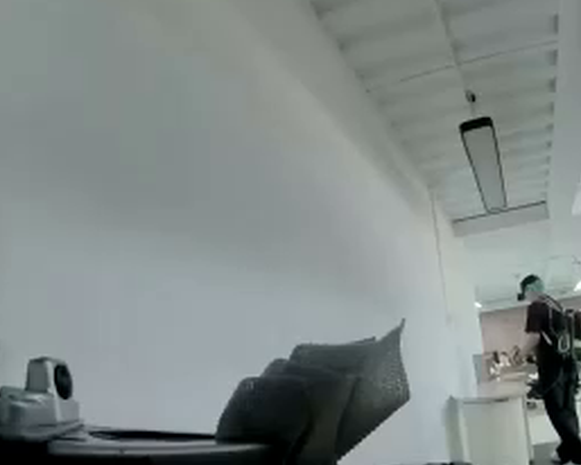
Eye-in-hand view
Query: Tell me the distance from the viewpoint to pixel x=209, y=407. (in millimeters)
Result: 713 millimeters
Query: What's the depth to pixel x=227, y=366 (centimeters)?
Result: 78.7 centimeters
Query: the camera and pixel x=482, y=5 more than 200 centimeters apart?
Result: No
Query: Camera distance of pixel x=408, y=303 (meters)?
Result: 1.834 meters
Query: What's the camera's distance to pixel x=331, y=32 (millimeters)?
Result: 1735 millimeters
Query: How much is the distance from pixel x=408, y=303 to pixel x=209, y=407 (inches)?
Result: 55.0 inches
